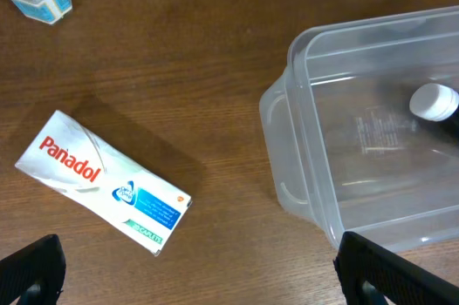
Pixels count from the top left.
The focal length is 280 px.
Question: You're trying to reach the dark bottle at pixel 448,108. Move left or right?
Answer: The dark bottle at pixel 448,108? right.

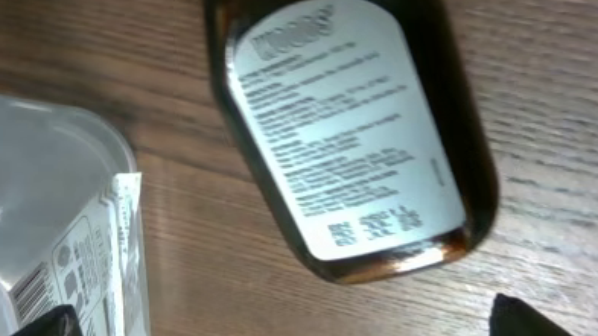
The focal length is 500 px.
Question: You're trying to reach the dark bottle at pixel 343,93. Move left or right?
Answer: The dark bottle at pixel 343,93? right.

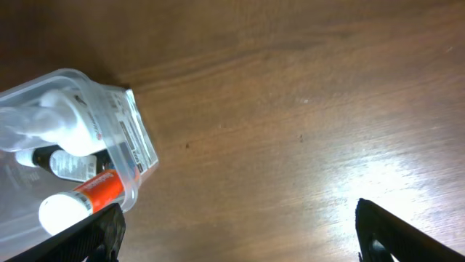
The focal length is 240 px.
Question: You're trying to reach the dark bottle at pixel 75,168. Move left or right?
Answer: The dark bottle at pixel 75,168? left.

